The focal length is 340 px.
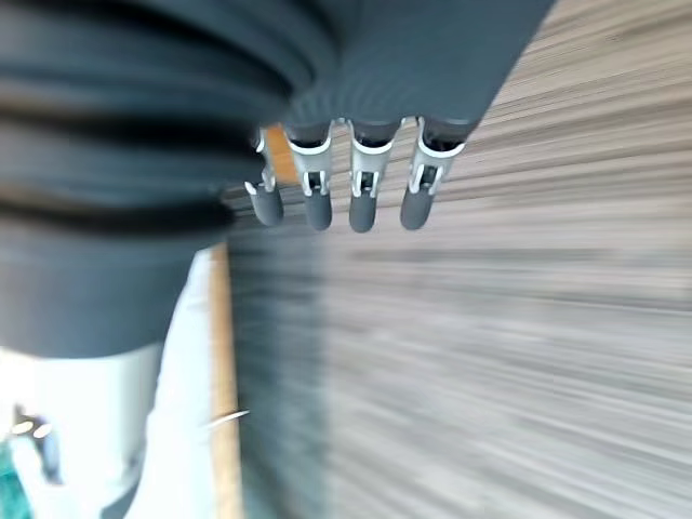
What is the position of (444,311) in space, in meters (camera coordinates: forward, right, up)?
(0.652, 0.220, -0.069)

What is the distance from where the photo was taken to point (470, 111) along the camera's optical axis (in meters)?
0.080

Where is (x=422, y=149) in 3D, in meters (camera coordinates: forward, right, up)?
(0.111, 0.030, 0.041)

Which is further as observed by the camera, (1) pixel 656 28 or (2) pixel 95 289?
(1) pixel 656 28

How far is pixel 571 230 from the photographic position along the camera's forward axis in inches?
19.75

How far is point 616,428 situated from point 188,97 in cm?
66.6

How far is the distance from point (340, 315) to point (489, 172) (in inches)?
17.82

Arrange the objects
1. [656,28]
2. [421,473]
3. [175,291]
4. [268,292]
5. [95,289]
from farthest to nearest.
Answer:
[268,292]
[421,473]
[656,28]
[175,291]
[95,289]

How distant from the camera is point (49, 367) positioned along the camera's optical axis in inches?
4.97

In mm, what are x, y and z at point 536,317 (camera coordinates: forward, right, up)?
(546, 330, -66)

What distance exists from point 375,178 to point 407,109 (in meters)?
0.060

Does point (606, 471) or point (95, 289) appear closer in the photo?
point (95, 289)

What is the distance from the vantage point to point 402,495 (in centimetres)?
77.4

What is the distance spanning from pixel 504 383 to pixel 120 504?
0.575 meters

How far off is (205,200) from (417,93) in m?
0.053

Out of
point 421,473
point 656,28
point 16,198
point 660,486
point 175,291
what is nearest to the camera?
point 16,198

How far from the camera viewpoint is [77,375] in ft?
0.443

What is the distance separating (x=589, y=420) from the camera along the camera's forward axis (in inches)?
20.23

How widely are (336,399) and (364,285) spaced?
32.1cm

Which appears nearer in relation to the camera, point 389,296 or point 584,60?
point 584,60

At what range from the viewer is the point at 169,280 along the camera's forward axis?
4.62 inches

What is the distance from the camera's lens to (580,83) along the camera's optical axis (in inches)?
18.83

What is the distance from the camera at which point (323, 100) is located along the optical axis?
7.3 centimetres
